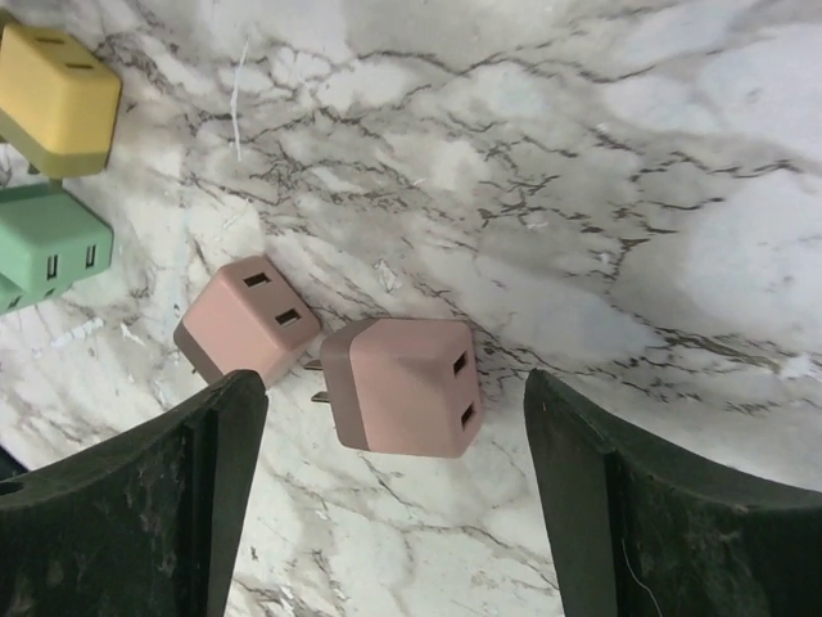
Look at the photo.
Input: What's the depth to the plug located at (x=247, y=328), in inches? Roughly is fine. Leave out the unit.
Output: 8
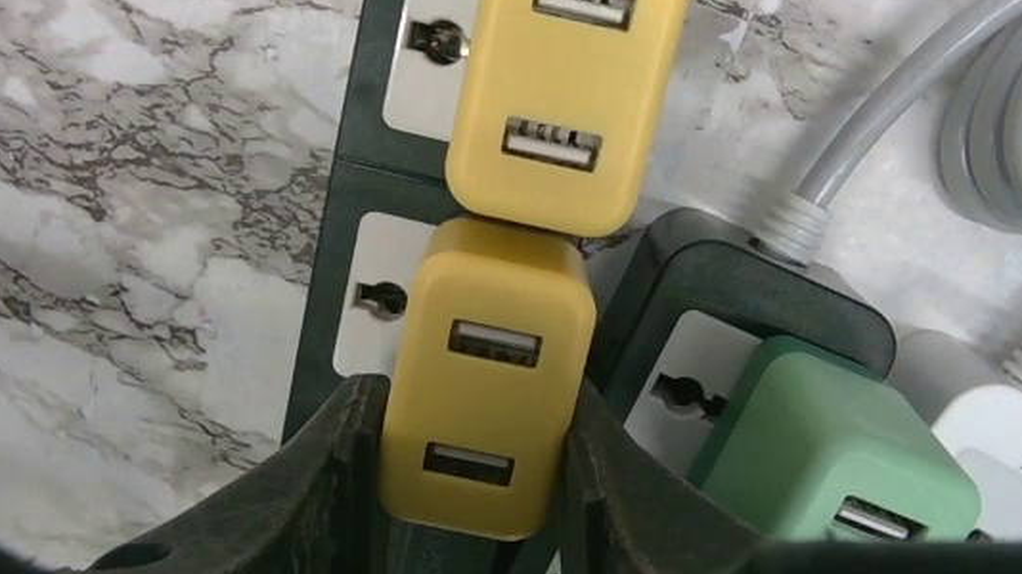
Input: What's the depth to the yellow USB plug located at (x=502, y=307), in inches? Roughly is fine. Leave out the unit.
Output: 4
